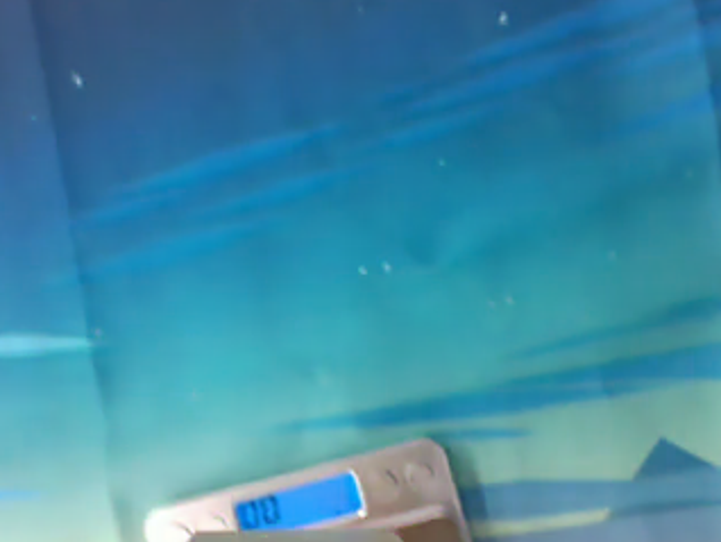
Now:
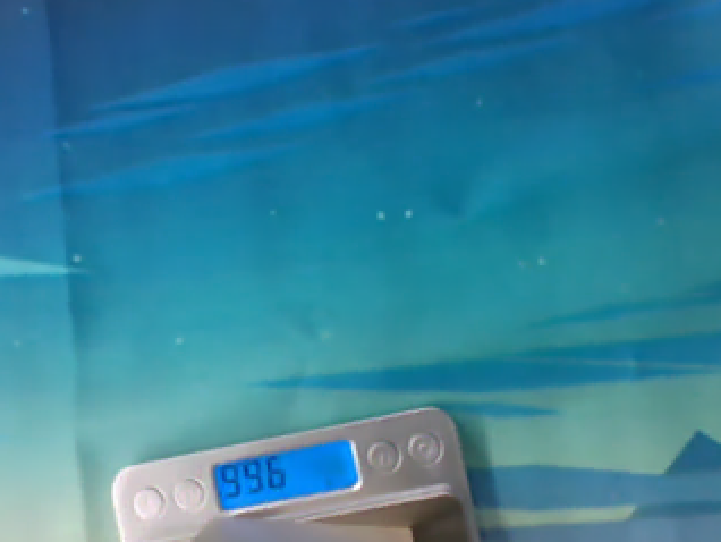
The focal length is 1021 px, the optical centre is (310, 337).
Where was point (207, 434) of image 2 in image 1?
[226, 475]
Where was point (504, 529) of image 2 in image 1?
[494, 537]
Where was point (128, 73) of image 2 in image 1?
[126, 162]
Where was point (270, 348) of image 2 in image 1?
[275, 396]
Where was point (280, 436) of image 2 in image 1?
[290, 472]
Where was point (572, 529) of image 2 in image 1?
[556, 535]
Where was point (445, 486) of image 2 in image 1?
[439, 507]
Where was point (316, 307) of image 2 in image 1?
[312, 356]
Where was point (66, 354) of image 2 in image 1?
[95, 416]
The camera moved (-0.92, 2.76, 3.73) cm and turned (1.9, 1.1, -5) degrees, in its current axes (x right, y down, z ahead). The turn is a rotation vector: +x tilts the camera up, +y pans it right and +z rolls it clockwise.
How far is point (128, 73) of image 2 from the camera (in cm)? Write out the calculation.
Same point in image 1: (126, 162)
Lens distortion: small
Without the rotation = (126, 162) rotated by (-1.9, -1.1, 5) degrees = (121, 180)
Parallax in y = 180 - 73 = 107 px
Pixels from centre = 180 - 337 = -157 px
Depth = (focal length * move down - pixels from centre * move ahead) / parallax = (1021 * 2.76 - (-157) * 3.73) / 107 = (2817.96 - (-585.61)) / 107 = 3403.57 / 107 = 31.8 cm
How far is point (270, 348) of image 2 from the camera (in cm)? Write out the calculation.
Same point in image 1: (275, 396)
Lens distortion: small
Without the rotation = (275, 396) rotated by (-1.9, -1.1, 5) degrees = (249, 426)
Parallax in y = 426 - 348 = 78 px
Pixels from centre = 426 - 337 = 89 px
Depth = (focal length * move down - pixels from centre * move ahead) / parallax = (1021 * 2.76 - 89 * 3.73) / 78 = (2817.96 - 331.97) / 78 = 2485.99 / 78 = 31.9 cm
